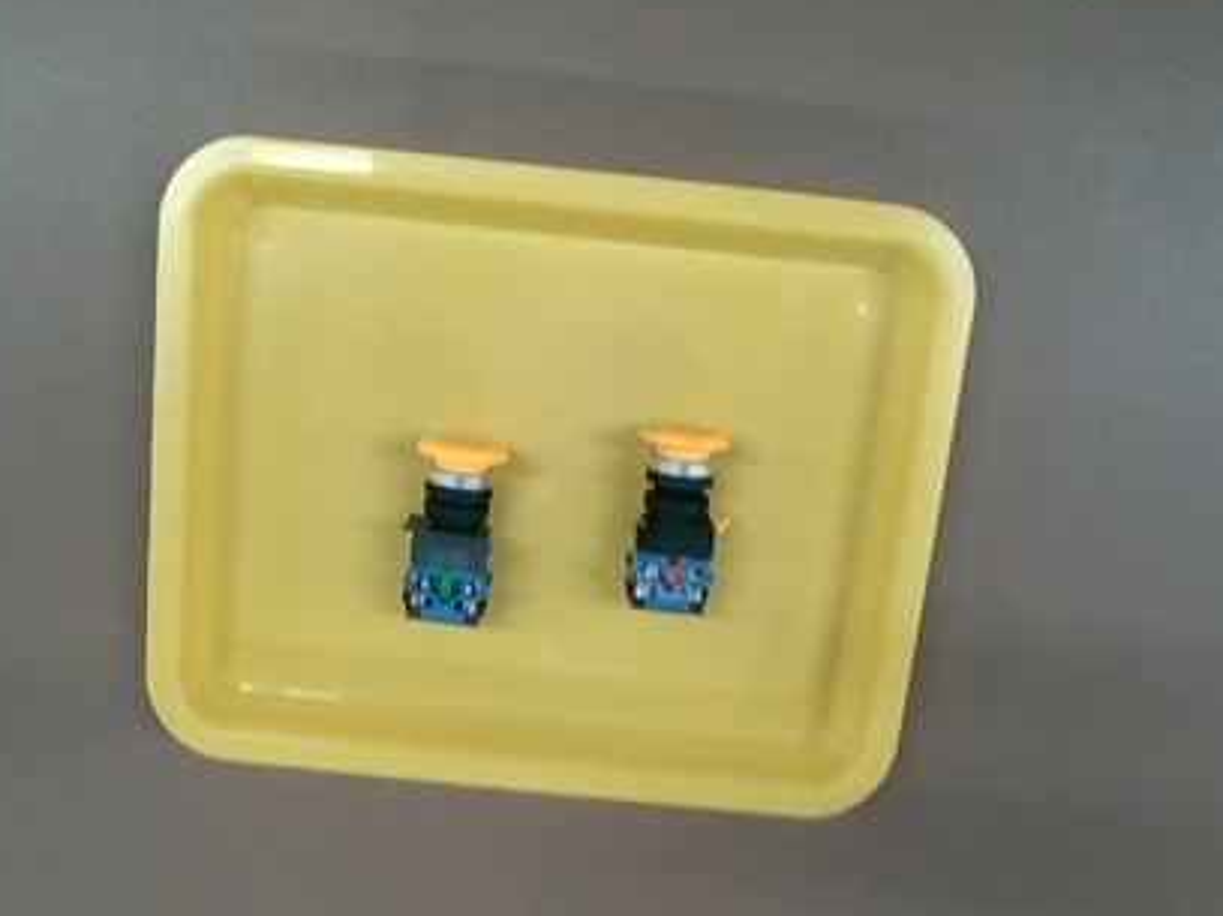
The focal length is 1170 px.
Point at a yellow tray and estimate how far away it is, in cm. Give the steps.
Location: (365, 301)
Edges: (154, 440), (935, 517)
Size in the image = sqrt((935 - 154)^2 + (517 - 440)^2) = 785 px
Physical size: about 32.9 cm
Distance = focal length * physical size / size in the image = 1170 * 32.9 / 785 = 49.0 cm
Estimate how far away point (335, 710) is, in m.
0.535
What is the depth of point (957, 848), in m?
0.551
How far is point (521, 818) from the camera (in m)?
0.551
